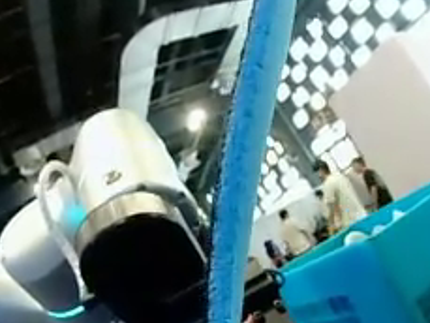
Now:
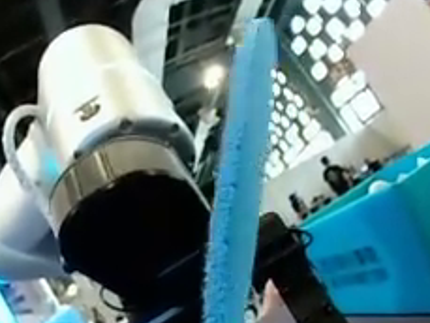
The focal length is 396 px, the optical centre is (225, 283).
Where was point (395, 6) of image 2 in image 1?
[379, 55]
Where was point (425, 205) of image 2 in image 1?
[399, 256]
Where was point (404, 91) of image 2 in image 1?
[383, 141]
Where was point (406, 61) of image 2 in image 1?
[387, 111]
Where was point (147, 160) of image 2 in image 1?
[152, 207]
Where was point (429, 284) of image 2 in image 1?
out of view
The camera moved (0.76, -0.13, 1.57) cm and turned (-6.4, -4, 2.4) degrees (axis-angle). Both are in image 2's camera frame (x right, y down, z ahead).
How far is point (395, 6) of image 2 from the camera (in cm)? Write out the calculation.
In image 1: (379, 55)
Lens distortion: too large to triangulate
Depth by eye ≈ 438.5 cm
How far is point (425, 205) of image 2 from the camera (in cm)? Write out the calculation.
In image 1: (399, 256)
Lens distortion: too large to triangulate
Depth by eye ≈ 33.6 cm
